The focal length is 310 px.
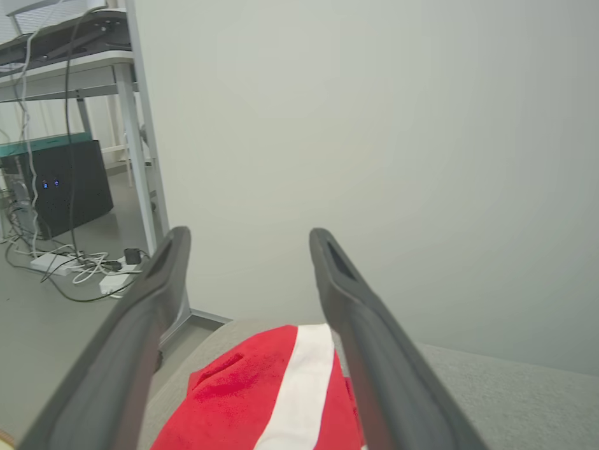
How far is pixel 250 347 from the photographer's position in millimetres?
270

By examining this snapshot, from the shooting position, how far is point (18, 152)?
1.254m

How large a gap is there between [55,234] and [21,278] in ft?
1.270

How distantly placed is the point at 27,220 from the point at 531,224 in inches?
76.25

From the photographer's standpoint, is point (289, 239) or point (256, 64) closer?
point (256, 64)

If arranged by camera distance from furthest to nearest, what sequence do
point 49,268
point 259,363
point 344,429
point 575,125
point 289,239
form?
point 49,268, point 289,239, point 575,125, point 259,363, point 344,429

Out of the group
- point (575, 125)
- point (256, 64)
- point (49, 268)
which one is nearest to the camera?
point (575, 125)

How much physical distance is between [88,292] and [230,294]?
63.6 centimetres

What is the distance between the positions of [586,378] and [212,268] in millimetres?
689

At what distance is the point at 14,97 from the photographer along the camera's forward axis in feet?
3.166

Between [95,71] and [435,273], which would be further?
[95,71]

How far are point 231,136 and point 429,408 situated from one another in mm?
645

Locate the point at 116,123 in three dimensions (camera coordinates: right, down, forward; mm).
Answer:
(-1738, -969, 2735)

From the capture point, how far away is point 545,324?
58.1 centimetres

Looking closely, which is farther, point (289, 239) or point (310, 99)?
point (289, 239)

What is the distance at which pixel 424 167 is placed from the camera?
21.76 inches

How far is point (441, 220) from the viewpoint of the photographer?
0.575m

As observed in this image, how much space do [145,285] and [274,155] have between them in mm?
575

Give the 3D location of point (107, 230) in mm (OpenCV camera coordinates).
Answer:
(-1024, 32, 1547)

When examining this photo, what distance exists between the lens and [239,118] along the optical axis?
62.3cm

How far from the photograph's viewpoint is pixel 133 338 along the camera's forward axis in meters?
0.063

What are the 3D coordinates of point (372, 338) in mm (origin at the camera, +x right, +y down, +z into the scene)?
(16, 25, 71)

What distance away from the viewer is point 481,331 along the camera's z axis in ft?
2.046
